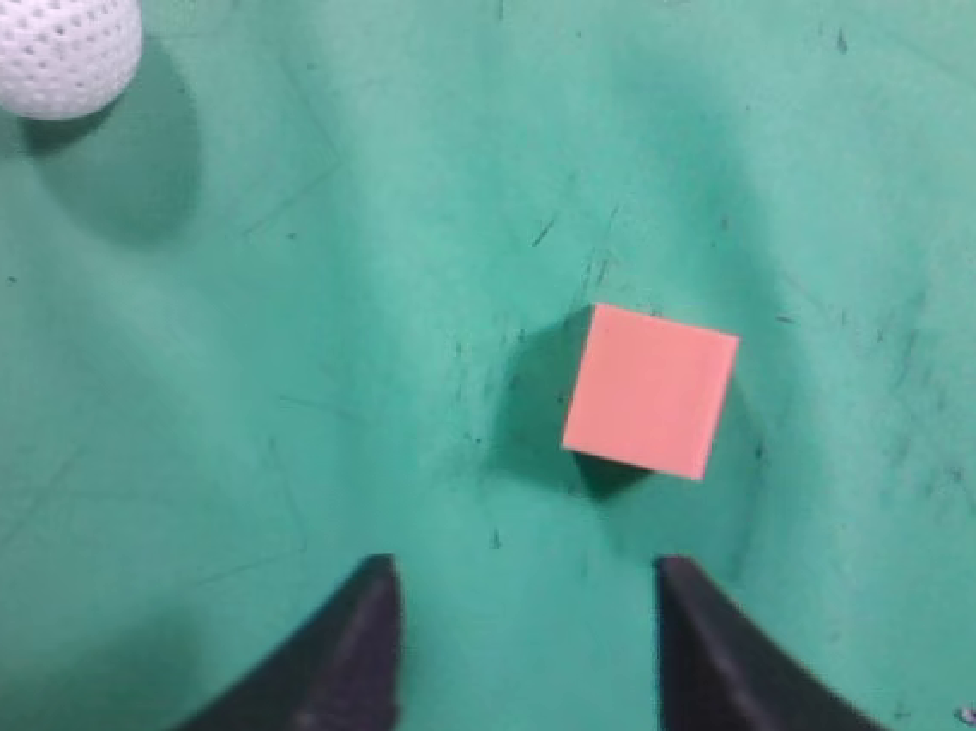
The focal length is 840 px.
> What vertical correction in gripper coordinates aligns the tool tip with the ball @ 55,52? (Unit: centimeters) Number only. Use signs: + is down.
-6.3
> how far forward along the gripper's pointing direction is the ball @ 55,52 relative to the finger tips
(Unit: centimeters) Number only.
8.1
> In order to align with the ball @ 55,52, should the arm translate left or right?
left
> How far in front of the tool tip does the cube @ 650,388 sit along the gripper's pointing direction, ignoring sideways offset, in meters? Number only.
0.054
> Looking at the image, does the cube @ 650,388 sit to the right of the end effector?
Yep.
